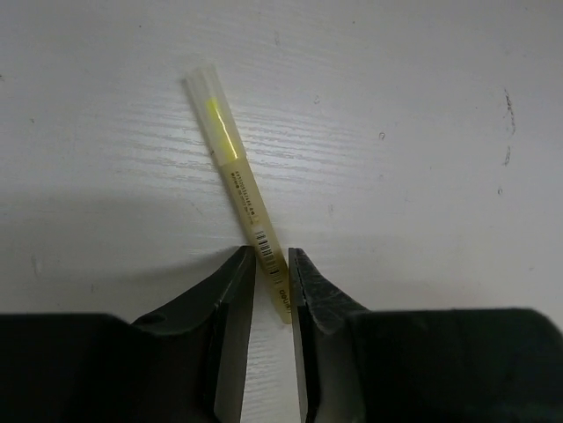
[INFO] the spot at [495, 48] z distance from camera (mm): 196
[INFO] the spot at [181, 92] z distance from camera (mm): 136
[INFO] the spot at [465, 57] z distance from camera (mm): 188
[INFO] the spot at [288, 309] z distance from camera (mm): 154
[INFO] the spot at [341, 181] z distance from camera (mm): 165
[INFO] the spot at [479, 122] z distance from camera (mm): 195
